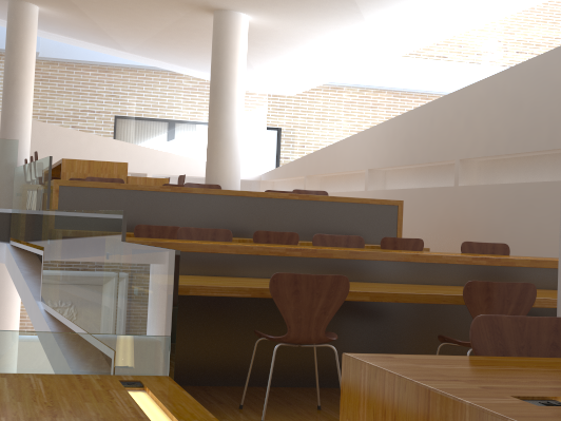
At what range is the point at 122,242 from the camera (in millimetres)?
5050

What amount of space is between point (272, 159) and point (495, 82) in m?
7.03

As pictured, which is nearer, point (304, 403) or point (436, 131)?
point (304, 403)

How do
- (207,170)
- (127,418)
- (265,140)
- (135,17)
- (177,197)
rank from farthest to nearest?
(265,140)
(135,17)
(207,170)
(177,197)
(127,418)

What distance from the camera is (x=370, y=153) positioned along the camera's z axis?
1136 cm

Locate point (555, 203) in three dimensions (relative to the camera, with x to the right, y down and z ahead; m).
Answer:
(2.20, -0.07, 7.81)

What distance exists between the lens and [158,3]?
37.2 ft

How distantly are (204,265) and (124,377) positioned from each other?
1.38 m

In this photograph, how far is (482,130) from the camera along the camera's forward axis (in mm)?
8932

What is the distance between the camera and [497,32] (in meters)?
8.99

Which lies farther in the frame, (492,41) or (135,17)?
(135,17)

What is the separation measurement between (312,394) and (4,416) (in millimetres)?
2421

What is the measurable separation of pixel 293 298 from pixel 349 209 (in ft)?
14.1

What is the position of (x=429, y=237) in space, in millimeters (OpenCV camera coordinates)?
(1519, 277, 9832)

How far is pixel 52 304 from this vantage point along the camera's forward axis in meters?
7.15

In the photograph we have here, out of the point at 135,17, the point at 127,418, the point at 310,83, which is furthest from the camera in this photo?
the point at 310,83

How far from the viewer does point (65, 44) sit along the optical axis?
14855 millimetres

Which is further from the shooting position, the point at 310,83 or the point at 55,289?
the point at 310,83

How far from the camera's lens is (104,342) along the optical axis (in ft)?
13.1

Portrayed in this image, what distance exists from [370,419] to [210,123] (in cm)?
926

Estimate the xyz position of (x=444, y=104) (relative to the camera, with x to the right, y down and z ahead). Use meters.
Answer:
(1.65, -1.07, 9.65)

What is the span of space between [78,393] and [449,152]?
659 centimetres

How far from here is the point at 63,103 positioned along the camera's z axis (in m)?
14.8
